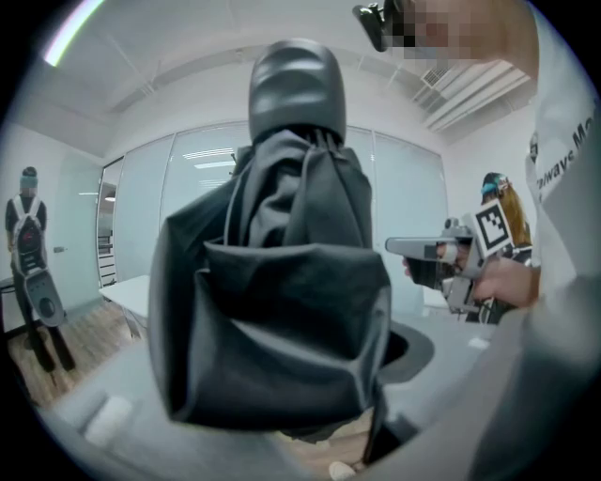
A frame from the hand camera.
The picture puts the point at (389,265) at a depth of 140 centimeters.
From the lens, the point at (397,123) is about 138 centimeters away.
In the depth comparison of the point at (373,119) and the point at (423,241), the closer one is the point at (423,241).
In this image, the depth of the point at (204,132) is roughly 127 centimeters.
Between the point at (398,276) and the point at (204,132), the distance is 287 centimeters.
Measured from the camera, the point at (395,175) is 144 centimeters away.
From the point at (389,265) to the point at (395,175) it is 107 centimeters.
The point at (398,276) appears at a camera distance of 141 centimeters.
